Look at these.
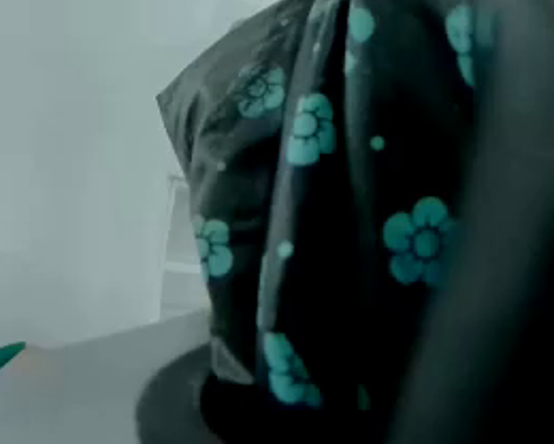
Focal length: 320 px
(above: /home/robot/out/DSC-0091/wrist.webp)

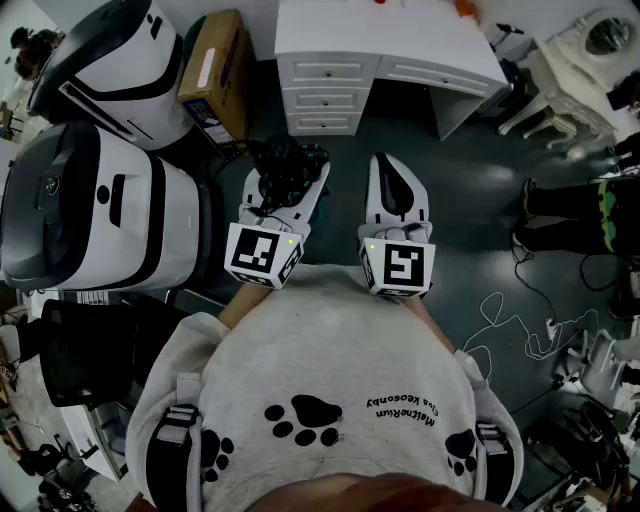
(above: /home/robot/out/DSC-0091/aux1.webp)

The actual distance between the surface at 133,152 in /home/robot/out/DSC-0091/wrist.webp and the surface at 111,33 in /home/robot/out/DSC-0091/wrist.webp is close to 52cm.
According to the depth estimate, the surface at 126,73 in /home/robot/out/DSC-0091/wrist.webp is 128cm from the camera.
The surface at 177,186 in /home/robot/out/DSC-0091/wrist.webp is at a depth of 114cm.
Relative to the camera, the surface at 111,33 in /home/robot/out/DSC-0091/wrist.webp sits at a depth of 126cm.
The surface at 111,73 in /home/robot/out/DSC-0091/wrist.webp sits 127cm from the camera.
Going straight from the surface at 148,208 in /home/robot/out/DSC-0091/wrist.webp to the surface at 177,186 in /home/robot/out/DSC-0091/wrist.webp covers 24cm.
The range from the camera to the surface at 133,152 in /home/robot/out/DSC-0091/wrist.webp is 130cm.
